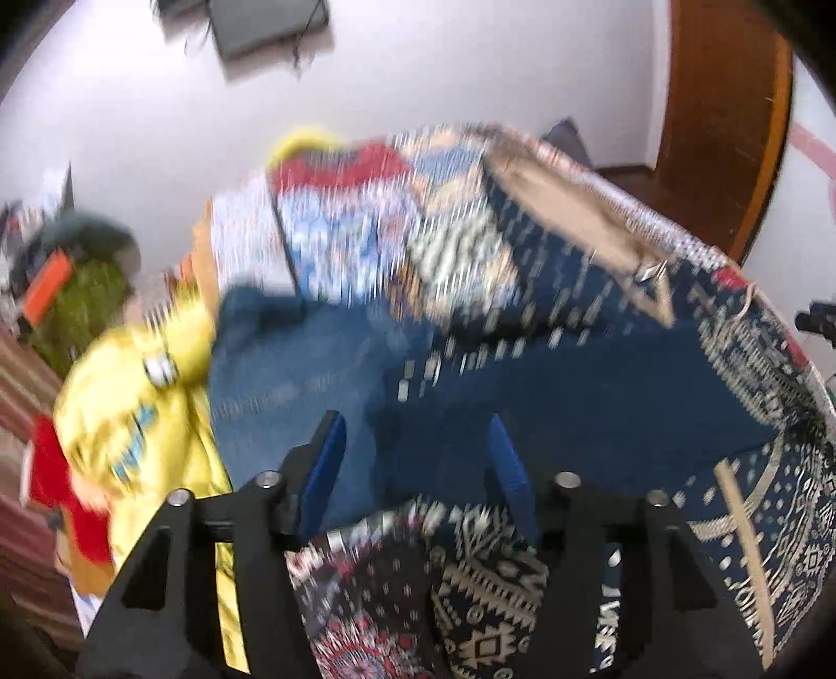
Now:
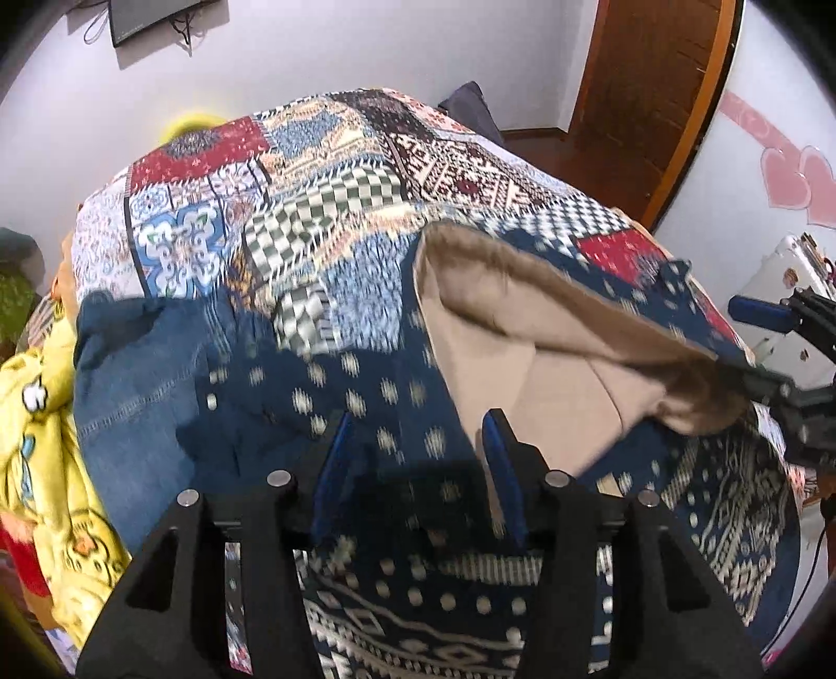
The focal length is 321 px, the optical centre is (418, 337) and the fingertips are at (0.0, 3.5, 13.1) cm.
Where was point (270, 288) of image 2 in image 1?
[441, 298]
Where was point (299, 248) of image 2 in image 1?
[466, 265]
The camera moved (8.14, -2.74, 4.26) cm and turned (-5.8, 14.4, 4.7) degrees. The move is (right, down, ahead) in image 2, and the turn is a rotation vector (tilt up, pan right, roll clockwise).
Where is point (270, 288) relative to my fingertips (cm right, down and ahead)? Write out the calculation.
In image 1: (441, 298)
Lens distortion: too large to triangulate
Depth ≈ 29.3 cm
Right of the camera ≈ -14.7 cm
Down from the camera ≈ -4.9 cm
From the fingertips = (right, down, depth) − fingertips = (-14.7, -4.9, 29.3) − (0.0, 3.5, 13.1) = (-14.7, -8.4, 16.2) cm
Is that point where the fingertips would close? no
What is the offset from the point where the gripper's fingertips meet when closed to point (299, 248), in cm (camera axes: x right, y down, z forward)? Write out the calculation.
In image 1: (466, 265)
Lens distortion: too large to triangulate
Depth ≈ 30.7 cm
Right of the camera ≈ -12.3 cm
Down from the camera ≈ -9.2 cm
From the fingertips = (right, down, depth) − fingertips = (-12.3, -9.2, 30.7) − (0.0, 3.5, 13.1) = (-12.3, -12.7, 17.6) cm
Is that point where the fingertips would close? no
